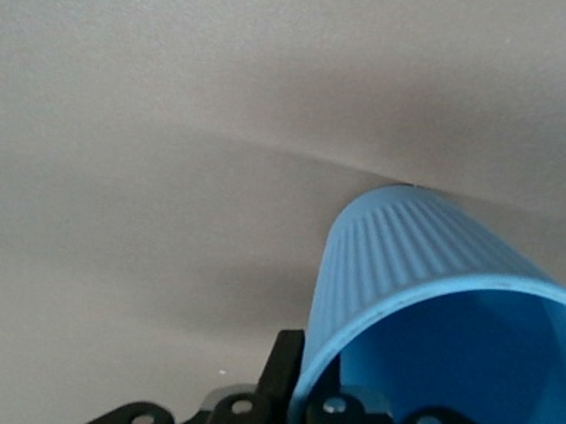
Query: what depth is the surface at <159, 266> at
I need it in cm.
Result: 22.4 cm
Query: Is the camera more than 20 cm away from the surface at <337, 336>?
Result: Nope
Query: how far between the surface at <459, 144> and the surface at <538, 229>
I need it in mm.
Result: 46 mm
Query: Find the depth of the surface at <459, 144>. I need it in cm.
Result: 20.2 cm
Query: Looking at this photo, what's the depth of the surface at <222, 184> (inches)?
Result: 8.4 in
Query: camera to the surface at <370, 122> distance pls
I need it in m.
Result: 0.202 m
